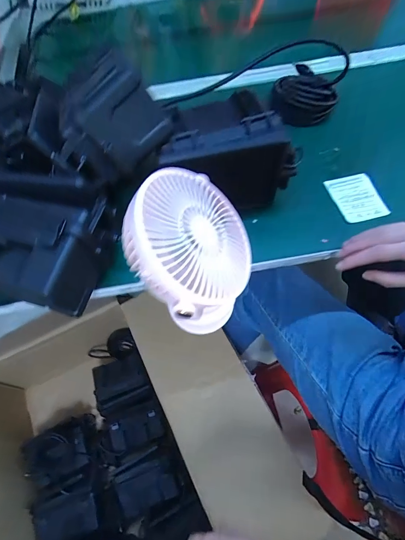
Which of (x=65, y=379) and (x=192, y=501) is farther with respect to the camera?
(x=65, y=379)

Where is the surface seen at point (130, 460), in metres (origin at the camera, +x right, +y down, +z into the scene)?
(-0.203, 0.534, 0.823)

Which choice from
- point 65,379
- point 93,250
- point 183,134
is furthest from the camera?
point 65,379

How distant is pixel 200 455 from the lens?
668 mm

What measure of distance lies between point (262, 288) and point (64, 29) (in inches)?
32.92

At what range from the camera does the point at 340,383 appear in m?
0.483

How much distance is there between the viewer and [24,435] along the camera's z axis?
33.26 inches

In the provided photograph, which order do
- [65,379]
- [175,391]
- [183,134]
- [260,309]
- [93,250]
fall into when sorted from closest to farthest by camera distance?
[93,250]
[183,134]
[260,309]
[175,391]
[65,379]

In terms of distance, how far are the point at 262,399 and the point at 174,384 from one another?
8.40 inches

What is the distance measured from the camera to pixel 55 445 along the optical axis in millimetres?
796

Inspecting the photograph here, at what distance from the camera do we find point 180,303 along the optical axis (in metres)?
0.280

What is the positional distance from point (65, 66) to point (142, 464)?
3.753 ft

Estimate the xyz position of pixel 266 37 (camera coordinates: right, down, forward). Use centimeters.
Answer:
(16.8, -61.8, 83.5)

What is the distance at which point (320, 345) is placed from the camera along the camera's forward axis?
0.524 m

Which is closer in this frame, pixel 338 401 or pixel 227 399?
pixel 338 401

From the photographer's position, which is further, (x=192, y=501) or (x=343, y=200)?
(x=192, y=501)

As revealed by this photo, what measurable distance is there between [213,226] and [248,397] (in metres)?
0.527

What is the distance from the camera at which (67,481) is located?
791mm

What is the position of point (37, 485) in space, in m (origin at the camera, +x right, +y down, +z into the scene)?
(-0.460, 0.601, 0.806)

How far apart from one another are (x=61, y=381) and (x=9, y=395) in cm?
15.3

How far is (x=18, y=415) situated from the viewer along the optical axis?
88.8cm

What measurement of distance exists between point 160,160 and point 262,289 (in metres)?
0.401

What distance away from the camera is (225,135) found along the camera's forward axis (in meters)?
0.397
